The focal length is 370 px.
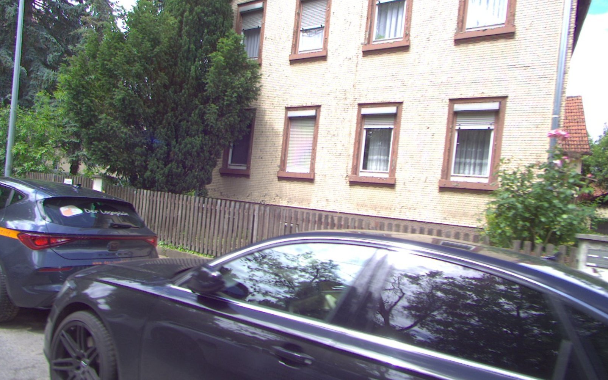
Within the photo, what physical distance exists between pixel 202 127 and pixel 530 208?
7003 mm

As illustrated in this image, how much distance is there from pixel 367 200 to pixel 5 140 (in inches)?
441

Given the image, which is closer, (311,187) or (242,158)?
(311,187)

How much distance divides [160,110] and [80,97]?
1.66 metres

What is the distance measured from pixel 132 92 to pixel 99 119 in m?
1.10

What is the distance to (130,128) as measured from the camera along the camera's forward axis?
27.6 feet

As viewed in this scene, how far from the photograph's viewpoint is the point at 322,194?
9.36 m

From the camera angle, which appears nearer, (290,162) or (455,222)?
(455,222)

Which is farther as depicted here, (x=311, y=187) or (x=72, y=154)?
(x=72, y=154)

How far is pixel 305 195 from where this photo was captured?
959 cm

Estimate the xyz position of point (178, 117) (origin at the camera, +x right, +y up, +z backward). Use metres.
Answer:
(-3.03, 1.67, -9.00)

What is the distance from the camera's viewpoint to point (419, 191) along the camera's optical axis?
8.25 metres

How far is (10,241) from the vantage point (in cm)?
352

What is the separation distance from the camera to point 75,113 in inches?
322

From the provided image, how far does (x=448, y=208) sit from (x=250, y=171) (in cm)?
525

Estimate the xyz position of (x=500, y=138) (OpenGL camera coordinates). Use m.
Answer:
(3.87, 0.96, -7.62)

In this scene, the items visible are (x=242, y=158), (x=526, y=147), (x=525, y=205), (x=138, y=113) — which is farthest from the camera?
(x=242, y=158)

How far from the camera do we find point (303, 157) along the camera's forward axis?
9.75 m

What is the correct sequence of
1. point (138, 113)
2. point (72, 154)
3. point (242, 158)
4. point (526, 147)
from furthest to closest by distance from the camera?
point (72, 154)
point (242, 158)
point (138, 113)
point (526, 147)

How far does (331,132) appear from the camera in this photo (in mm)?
9357

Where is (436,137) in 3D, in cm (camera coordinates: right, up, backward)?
(282, 107, -820)

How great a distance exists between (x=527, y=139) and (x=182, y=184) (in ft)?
24.1

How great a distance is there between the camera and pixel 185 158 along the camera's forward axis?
347 inches
